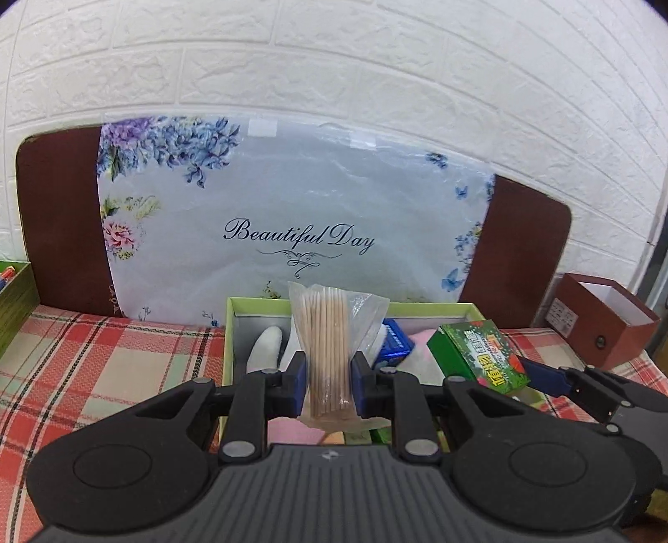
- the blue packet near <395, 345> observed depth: 285 millimetres.
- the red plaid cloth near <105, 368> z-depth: 273 millimetres.
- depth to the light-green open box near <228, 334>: 243 millimetres.
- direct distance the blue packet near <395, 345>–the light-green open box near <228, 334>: 152 millimetres.
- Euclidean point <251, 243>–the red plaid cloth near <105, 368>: 227 millimetres.
